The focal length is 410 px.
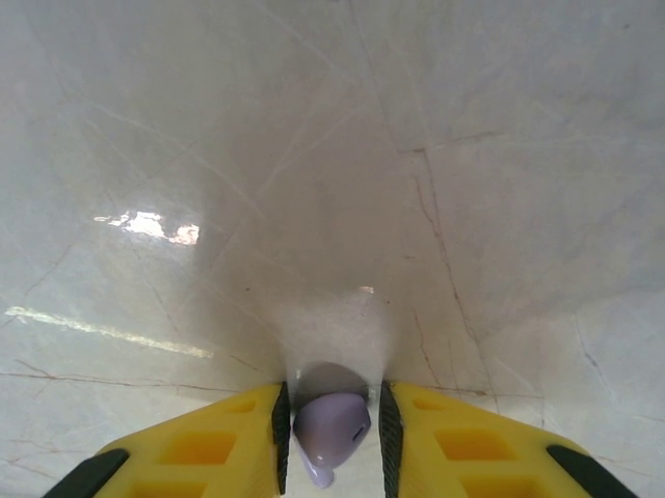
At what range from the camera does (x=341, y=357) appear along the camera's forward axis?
0.281 feet

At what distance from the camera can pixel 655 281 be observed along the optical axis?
0.074m

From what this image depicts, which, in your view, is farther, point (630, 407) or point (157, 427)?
point (630, 407)

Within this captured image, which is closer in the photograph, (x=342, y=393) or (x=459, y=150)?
(x=459, y=150)

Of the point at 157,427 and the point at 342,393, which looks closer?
the point at 157,427

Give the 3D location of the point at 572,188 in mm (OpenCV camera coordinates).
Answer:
(39, -10, 65)

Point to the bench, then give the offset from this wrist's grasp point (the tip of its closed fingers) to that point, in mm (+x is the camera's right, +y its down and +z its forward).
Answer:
(313,156), offset (-4, -50, -30)

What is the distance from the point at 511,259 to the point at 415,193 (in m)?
0.022

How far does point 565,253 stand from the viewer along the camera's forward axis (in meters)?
0.071

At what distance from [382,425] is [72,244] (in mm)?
71

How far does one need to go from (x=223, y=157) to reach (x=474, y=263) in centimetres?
4.7

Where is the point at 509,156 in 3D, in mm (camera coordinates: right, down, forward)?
(28, -15, 63)

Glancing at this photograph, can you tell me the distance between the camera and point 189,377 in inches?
3.52

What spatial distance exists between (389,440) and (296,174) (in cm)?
5.5

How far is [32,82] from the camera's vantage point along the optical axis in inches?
2.30

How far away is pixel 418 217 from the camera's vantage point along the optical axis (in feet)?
0.224

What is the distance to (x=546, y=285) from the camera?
0.247 ft

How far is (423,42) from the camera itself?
5.5 cm
